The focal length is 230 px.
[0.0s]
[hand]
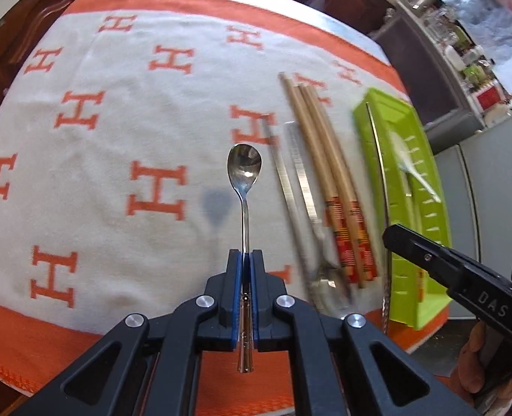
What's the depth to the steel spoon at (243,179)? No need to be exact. approximately 142 millimeters
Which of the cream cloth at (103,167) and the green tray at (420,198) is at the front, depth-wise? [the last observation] the cream cloth
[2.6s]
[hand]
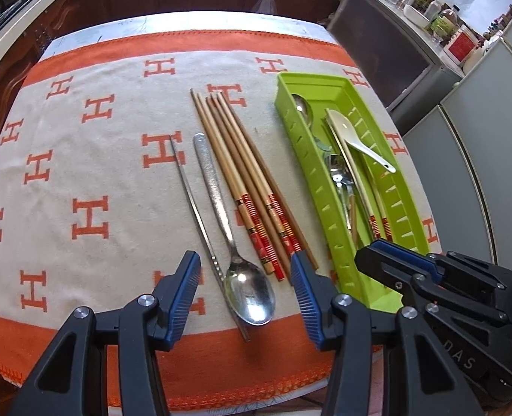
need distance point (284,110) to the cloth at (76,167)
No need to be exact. approximately 256 millimeters
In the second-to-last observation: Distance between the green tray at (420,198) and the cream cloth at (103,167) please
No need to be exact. approximately 390 millimeters
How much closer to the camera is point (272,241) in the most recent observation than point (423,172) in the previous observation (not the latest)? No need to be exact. 54 millimeters
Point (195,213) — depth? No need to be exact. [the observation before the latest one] approximately 174 millimeters
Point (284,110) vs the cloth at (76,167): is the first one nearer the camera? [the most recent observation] no
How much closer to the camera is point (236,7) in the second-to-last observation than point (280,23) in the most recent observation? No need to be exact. 127 millimeters
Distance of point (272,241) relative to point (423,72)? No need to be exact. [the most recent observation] approximately 708 millimeters
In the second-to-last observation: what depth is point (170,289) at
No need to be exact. approximately 154 millimeters
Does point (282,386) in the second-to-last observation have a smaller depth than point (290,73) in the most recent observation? yes
